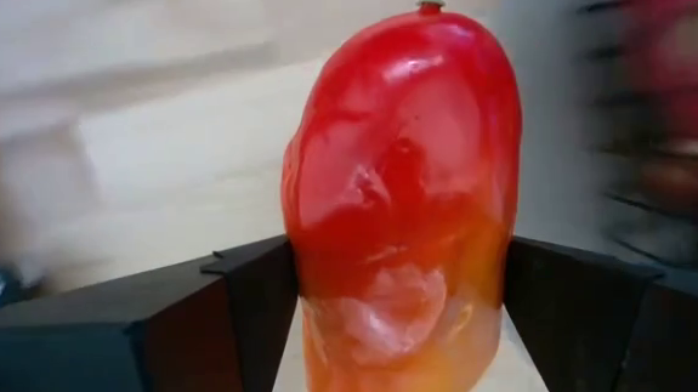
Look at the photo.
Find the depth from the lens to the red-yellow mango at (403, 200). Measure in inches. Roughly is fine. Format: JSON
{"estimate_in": 3}
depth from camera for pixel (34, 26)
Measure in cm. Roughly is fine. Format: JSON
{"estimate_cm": 19}
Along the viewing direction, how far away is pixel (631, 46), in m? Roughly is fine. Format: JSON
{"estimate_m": 0.20}
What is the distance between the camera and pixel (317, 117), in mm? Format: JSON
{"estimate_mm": 88}
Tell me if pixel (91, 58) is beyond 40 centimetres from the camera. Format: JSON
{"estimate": false}
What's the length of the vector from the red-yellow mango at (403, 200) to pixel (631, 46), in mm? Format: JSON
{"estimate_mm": 193}
